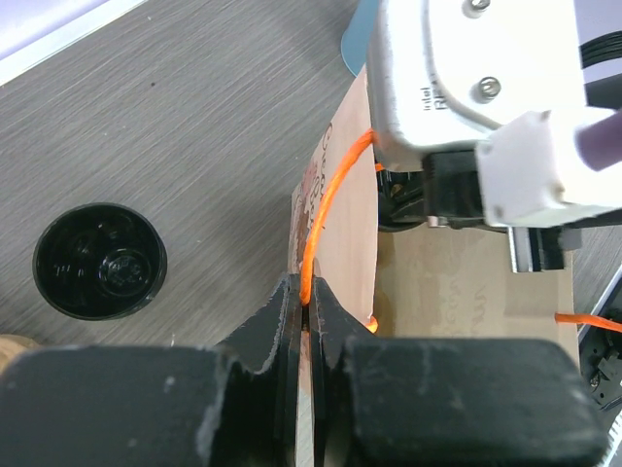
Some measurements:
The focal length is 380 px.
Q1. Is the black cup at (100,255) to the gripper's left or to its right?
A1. The side of the gripper that the black cup at (100,255) is on is the left.

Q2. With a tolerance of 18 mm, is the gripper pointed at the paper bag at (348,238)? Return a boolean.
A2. False

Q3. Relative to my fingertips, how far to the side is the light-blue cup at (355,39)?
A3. For the fingers to line up with the light-blue cup at (355,39), the hand should shift 62 mm right.

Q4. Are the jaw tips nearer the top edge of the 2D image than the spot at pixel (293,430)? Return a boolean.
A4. True.

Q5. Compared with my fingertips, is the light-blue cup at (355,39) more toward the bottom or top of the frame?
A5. The light-blue cup at (355,39) is nearer the top of the frame than the fingertips.

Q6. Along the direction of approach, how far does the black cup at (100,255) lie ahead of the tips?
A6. The approach depth from the fingertips to the black cup at (100,255) is about 133 mm.

